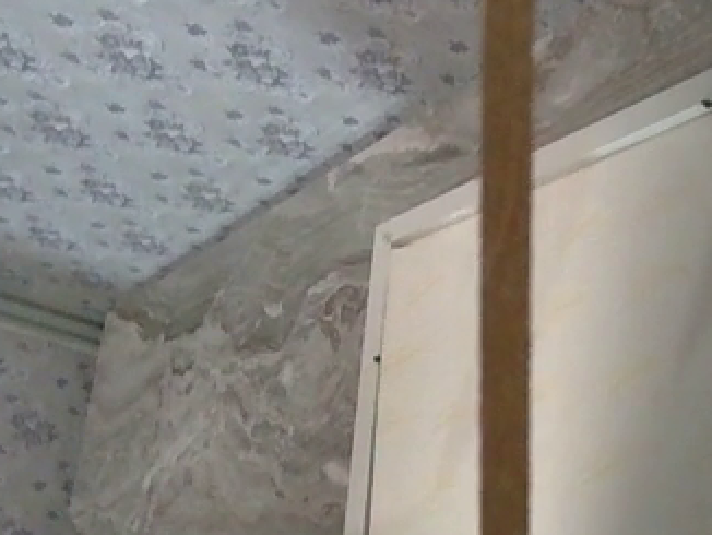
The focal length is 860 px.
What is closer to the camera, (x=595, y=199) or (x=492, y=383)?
(x=492, y=383)

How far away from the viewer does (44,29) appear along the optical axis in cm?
62.0

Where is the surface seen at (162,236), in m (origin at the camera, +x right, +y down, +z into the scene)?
(-0.177, -0.026, 0.846)

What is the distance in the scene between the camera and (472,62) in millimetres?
599

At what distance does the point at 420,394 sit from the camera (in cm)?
50.6

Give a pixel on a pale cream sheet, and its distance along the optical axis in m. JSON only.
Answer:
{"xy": [710, 420], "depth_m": 0.354}

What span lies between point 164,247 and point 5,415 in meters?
0.260

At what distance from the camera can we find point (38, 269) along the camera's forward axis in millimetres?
928

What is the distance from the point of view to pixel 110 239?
85.9 centimetres

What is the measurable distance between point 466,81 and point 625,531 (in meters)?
0.341

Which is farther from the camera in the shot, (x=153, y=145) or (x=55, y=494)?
(x=55, y=494)

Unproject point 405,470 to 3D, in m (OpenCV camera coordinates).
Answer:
(0.029, 0.119, 0.492)

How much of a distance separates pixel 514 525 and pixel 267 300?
65.4 cm

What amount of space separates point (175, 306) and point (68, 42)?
0.289 m

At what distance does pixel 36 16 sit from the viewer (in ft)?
1.996

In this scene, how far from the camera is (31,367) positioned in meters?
0.970

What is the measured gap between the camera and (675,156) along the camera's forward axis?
42.4cm
